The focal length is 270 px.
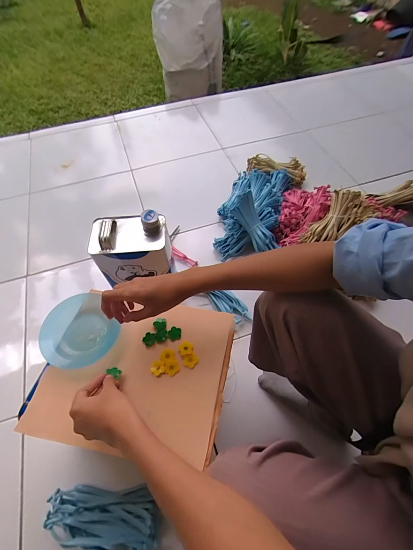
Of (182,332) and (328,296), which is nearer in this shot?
(328,296)

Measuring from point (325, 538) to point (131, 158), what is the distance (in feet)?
4.957

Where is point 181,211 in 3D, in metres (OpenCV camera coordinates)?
(-0.116, -0.301, 1.254)

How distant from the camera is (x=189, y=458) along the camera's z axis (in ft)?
1.196

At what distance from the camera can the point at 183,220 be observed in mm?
1297

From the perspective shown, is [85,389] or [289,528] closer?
[289,528]

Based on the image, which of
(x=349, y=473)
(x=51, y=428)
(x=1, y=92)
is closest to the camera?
(x=349, y=473)

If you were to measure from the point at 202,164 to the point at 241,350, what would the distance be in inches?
29.10

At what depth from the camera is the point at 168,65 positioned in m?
1.495

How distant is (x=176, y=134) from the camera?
4.323ft

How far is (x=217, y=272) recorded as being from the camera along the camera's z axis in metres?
0.374

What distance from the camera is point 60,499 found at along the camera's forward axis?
510mm

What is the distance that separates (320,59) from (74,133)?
204.6 cm

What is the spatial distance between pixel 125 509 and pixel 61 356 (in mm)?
334

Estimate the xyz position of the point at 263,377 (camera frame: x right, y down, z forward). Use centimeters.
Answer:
(13.4, 24.1, 62.8)

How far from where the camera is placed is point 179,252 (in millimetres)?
815

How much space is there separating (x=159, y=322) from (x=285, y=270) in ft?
0.774

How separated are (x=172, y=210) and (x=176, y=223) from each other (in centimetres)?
7.3

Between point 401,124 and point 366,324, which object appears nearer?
point 366,324

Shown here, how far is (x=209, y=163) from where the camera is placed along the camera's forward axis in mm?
1048

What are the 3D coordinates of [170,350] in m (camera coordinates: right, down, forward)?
(-0.060, 0.125, 0.445)

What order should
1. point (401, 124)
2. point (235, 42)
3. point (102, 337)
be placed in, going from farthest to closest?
point (235, 42) > point (401, 124) > point (102, 337)

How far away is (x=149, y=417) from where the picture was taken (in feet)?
1.272
